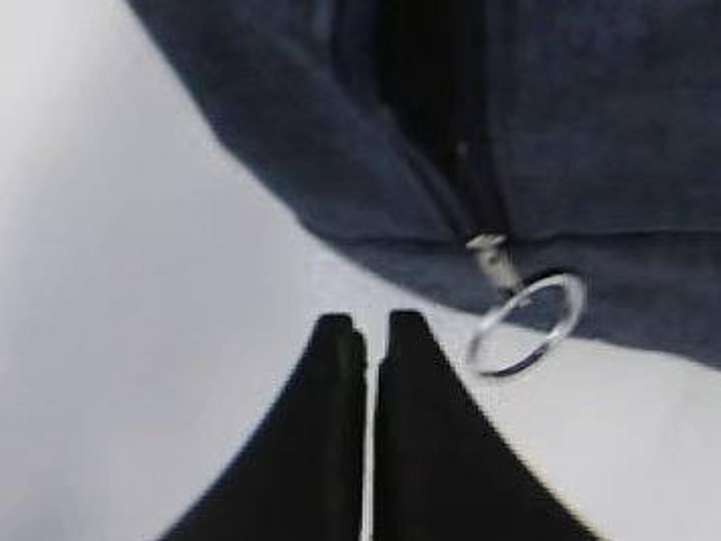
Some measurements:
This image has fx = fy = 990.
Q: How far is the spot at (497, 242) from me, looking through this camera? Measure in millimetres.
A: The depth is 188mm.
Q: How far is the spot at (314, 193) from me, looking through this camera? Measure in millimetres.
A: The depth is 180mm.
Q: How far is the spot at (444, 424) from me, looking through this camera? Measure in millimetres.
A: The depth is 92mm.
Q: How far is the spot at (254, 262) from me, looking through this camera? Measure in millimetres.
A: The depth is 316mm.
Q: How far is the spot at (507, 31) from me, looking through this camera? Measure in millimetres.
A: The depth is 129mm.
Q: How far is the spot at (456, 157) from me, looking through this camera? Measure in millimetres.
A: The depth is 158mm.
